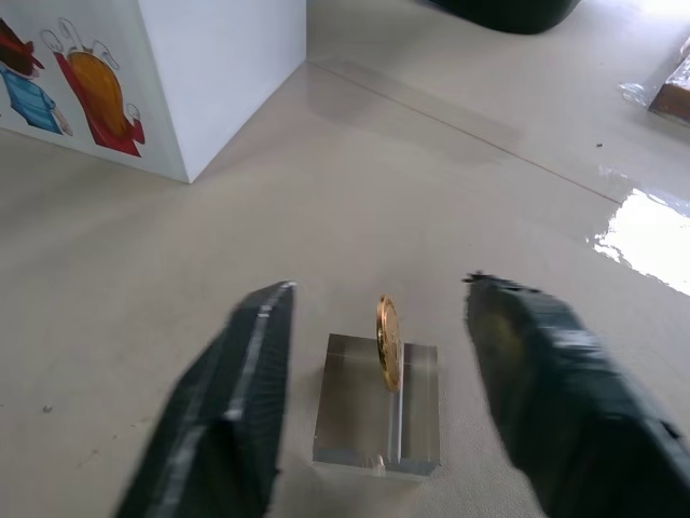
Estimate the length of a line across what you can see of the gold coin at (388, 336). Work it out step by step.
True size ≈ 2.4 cm
Edge pixels: (385, 295), (392, 390)
Size in pixels = √((392 − 385)² + (390 − 295)²) = 95 px
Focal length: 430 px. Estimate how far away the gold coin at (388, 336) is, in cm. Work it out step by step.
Distance = focal length × true size ÷ size in pixels = 430 × 2.4 ÷ 95 = 10.9 cm
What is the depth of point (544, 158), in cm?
19.6
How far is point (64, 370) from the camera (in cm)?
12.0
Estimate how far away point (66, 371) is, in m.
0.12
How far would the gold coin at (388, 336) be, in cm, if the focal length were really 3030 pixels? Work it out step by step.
Distance = focal length × true size ÷ size in pixels = 3030 × 2.4 ÷ 95 = 76.5 cm
